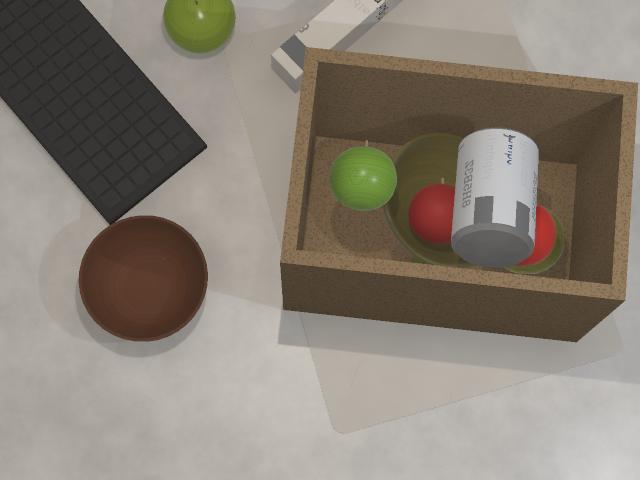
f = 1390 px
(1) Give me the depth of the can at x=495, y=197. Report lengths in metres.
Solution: Around 1.22 m.
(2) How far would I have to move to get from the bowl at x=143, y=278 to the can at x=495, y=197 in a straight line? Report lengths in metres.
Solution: Around 0.40 m, point to point.
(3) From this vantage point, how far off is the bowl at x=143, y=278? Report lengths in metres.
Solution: The bowl at x=143, y=278 sits about 1.42 m away.
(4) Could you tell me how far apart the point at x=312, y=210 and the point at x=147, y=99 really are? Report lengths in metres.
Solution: Roughly 0.21 m in a straight line.
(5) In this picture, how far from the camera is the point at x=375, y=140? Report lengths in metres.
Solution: About 1.45 m.
